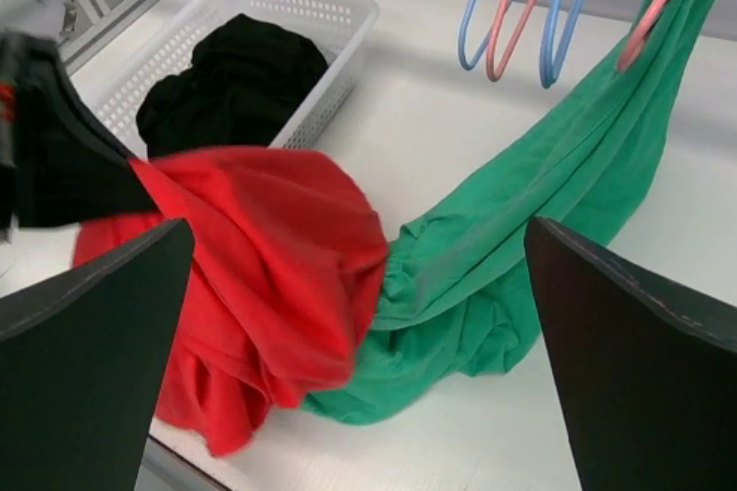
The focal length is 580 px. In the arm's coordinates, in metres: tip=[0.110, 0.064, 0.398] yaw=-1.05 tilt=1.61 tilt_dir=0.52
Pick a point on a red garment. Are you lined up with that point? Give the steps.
Red garment: at (291, 246)
Where the gripper would land if lowered straight down: below the image
Gap right in the image ≈ -0.072 m
Gap up in the image ≈ 0.121 m
Image right, in the arm's axes = (cos(yaw), sin(yaw)) = (cos(-1.05), sin(-1.05)) = (0.498, -0.867)
Image up, in the arm's axes = (-sin(yaw), cos(yaw)) = (0.867, 0.498)
Move = gap right · image right + gap up · image up = -0.072 · (0.498, -0.867) + 0.121 · (0.867, 0.498) = (0.069, 0.123) m
Goal = tip + move = (0.110, 0.064) + (0.069, 0.123) = (0.179, 0.187) m
Distance to move = √(0.069² + 0.123²) = 0.141 m
Lined up (within 0.02 m)? 0.141 ≥ 0.02, so no
